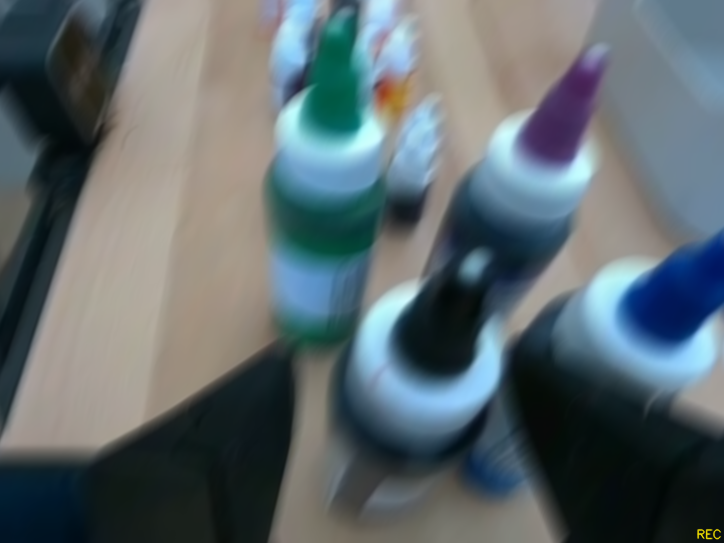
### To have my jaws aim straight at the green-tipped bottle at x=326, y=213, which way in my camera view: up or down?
up

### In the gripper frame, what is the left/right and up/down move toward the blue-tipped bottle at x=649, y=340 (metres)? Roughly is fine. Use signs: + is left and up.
-0.04, +0.01

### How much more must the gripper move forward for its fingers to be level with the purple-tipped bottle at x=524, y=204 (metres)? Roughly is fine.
0.02

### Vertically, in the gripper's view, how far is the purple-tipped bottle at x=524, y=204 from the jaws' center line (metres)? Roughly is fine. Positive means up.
+0.03

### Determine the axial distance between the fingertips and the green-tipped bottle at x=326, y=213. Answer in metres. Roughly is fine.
0.03

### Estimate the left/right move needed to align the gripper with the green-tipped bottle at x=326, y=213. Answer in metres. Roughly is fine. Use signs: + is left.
+0.02

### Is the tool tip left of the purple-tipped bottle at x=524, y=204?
Yes.

